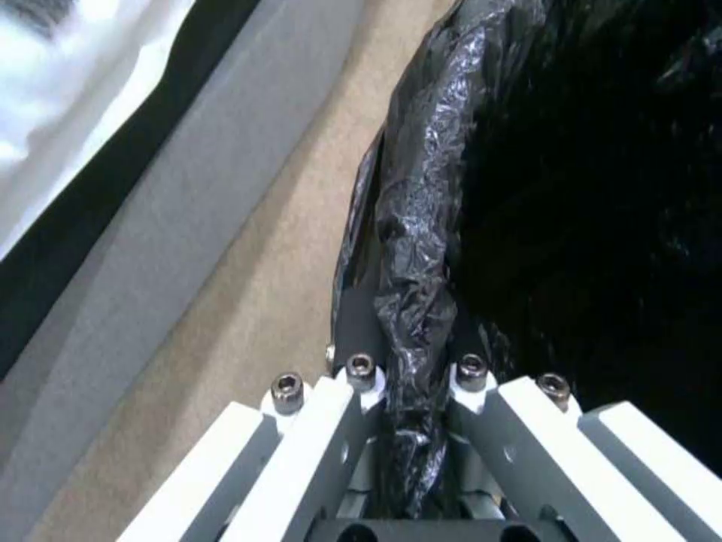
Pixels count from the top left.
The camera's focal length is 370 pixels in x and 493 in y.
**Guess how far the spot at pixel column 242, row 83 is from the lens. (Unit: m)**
~0.466 metres

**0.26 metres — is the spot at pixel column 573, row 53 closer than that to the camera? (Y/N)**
Y

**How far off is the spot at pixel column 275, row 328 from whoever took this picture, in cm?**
~50.6 centimetres

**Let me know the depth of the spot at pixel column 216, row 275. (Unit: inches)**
~21.5 inches

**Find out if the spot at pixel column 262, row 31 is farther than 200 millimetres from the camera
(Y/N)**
Y

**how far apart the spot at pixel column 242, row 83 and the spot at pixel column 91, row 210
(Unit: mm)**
~220 millimetres

